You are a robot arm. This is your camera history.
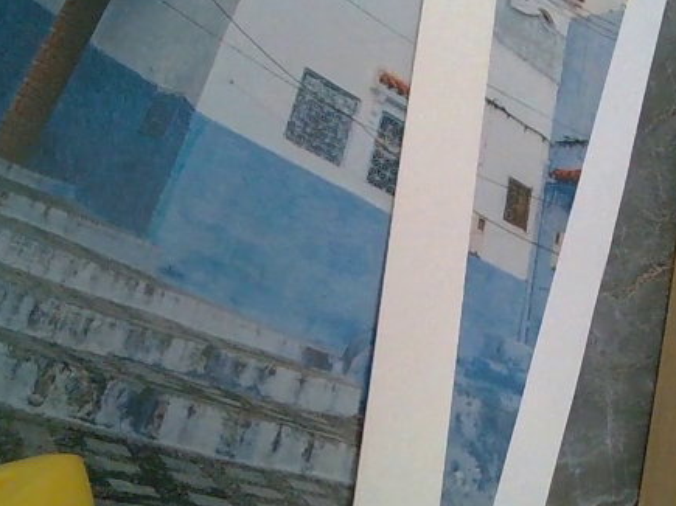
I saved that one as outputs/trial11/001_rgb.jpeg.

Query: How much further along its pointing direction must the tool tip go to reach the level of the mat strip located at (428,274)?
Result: 8.0cm
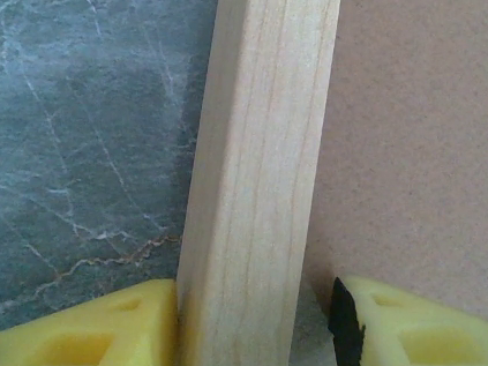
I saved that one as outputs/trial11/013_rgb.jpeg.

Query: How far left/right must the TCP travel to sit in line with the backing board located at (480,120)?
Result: right by 6.2cm
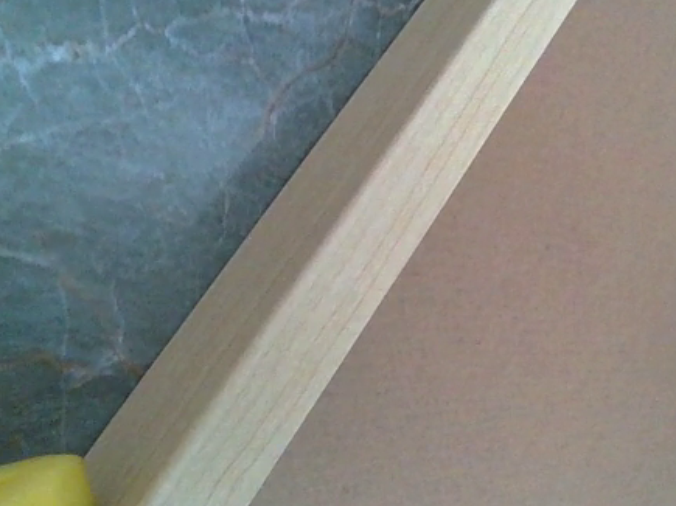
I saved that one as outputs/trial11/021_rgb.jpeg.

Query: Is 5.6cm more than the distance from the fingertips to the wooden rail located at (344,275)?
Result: yes
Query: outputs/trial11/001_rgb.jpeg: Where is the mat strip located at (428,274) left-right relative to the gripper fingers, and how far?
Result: right by 1.0cm
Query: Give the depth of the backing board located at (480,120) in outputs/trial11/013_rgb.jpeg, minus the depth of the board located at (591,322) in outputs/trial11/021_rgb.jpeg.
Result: -7.5cm
